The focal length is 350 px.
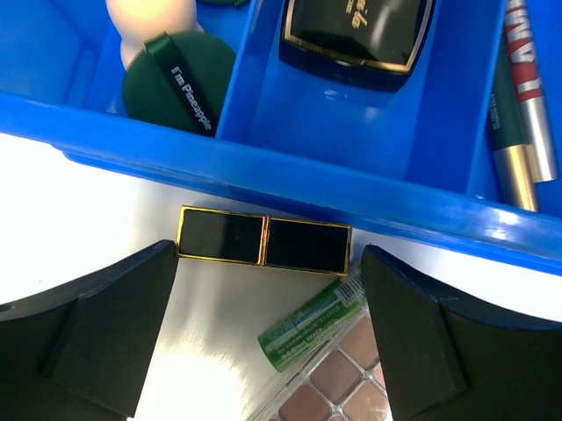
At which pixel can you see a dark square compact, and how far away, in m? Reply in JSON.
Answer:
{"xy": [356, 31], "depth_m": 0.156}

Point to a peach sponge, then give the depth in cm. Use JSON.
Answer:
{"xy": [149, 22], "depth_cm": 13.0}

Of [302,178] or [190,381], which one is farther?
[190,381]

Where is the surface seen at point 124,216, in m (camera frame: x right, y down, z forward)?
(-0.078, 0.001, 0.170)

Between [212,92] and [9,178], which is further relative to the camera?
[9,178]

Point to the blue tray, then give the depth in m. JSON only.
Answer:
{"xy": [351, 180], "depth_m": 0.092}

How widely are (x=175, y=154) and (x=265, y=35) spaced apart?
84mm

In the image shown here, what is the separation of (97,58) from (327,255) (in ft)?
0.48

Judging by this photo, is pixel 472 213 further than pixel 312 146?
No

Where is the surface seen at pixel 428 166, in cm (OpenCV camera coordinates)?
(6.2, -2.0, 14.4)

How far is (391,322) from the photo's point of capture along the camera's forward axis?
0.365 ft

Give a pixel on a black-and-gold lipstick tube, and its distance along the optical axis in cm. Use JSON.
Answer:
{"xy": [263, 241], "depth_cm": 14.9}

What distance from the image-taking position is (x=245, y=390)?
0.16 m

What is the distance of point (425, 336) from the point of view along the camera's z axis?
0.09 m

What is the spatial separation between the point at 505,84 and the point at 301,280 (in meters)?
0.14

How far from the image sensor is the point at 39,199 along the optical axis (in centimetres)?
17.0

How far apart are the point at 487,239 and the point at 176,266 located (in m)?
0.12

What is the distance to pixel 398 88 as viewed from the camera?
6.65 inches

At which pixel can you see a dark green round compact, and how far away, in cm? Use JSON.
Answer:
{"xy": [180, 83], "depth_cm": 13.6}

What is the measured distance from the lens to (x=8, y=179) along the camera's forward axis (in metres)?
0.17

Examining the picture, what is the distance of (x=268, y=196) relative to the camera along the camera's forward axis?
0.15 metres

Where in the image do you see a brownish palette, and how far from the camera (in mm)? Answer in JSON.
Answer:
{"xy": [338, 390], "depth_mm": 161}

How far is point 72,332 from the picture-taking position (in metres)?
0.08
